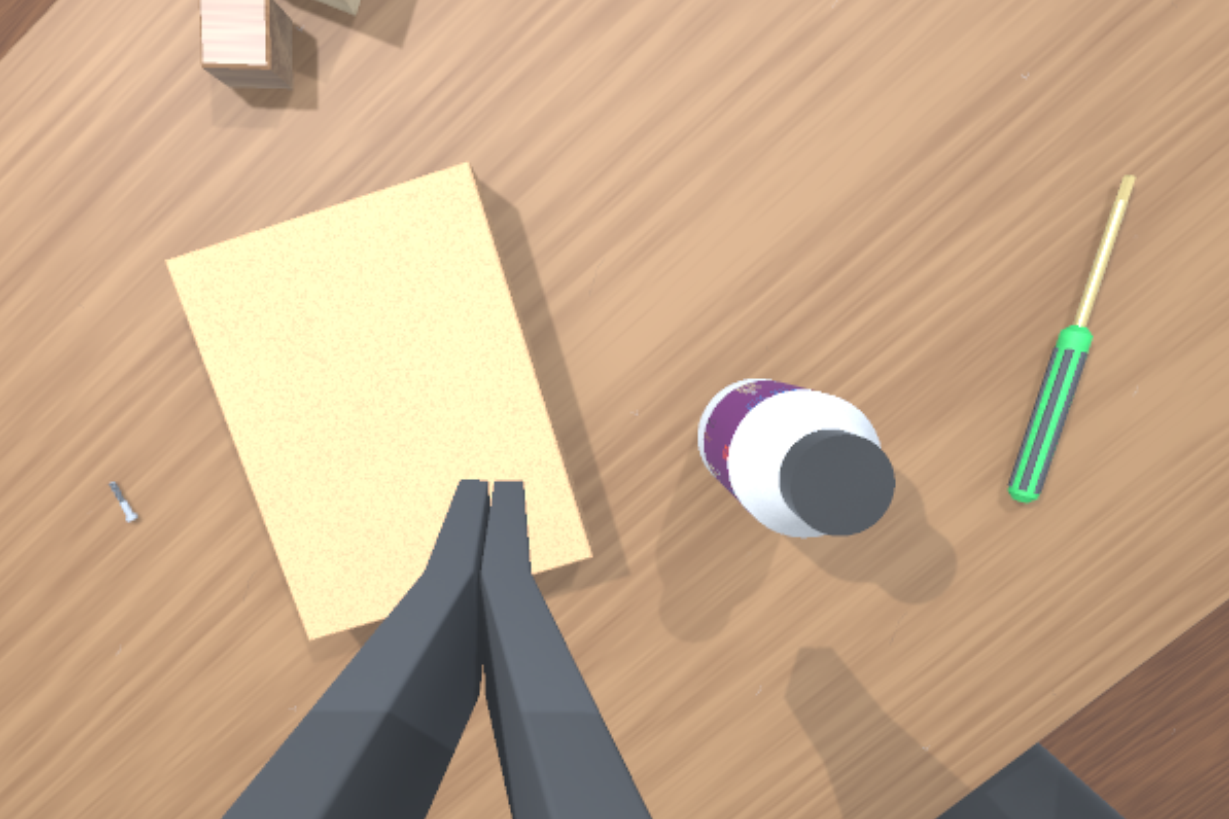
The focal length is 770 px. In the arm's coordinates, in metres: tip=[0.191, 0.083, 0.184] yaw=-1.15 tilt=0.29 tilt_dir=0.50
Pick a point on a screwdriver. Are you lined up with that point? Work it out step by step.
Screwdriver: at (1063, 373)
Spot straight below the gripper: (533, 428)
Gap right in the picture ≈ 0.213 m
Gap up in the picture ≈ 0.022 m
Picture right, in the arm's axes = (cos(yaw), sin(yaw)) = (cos(-1.15), sin(-1.15)) = (0.408, -0.913)
Picture up, in the arm's axes = (-sin(yaw), cos(yaw)) = (0.913, 0.408)
Move = gap right × picture right + gap up × picture up = 0.213 × (0.408, -0.913) + 0.022 × (0.913, 0.408) = (0.107, -0.185) m
New position = tip + move = (0.191, 0.083) + (0.107, -0.185) = (0.298, -0.102) m
Distance to move = √(0.107² + (-0.185)²) = 0.214 m
Lined up (within 0.02 m)? 0.214 ≥ 0.02, so no
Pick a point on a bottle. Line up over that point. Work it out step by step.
Bottle: at (797, 457)
Spot straight below the gripper: (533, 428)
Gap right in the picture ≈ 0.080 m
Gap up in the picture ≈ 0.002 m
Picture right, in the arm's axes = (cos(yaw), sin(yaw)) = (cos(-1.15), sin(-1.15)) = (0.408, -0.913)
Picture up, in the arm's axes = (-sin(yaw), cos(yaw)) = (0.913, 0.408)
Move = gap right × picture right + gap up × picture up = 0.080 × (0.408, -0.913) + 0.002 × (0.913, 0.408) = (0.034, -0.072) m
New position = tip + move = (0.191, 0.083) + (0.034, -0.072) = (0.225, 0.011) m
Distance to move = √(0.034² + (-0.072)²) = 0.080 m
Lined up before moving (within 0.02 m)? 0.080 ≥ 0.02, so no
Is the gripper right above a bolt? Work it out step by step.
Bolt: at (124, 503)
Spot straight below the gripper: (533, 428)
Gap right in the picture ≈ -0.177 m
Gap up in the picture ≈ -0.037 m
Picture right, in the arm's axes = (cos(yaw), sin(yaw)) = (cos(-1.15), sin(-1.15)) = (0.408, -0.913)
Picture up, in the arm's axes = (-sin(yaw), cos(yaw)) = (0.913, 0.408)
Move = gap right × picture right + gap up × picture up = -0.177 × (0.408, -0.913) + (-0.037) × (0.913, 0.408) = (-0.106, 0.147) m
New position = tip + move = (0.191, 0.083) + (-0.106, 0.147) = (0.085, 0.230) m
Distance to move = √((-0.106)² + 0.147²) = 0.181 m
Lined up (within 0.02 m)? 0.181 ≥ 0.02, so no
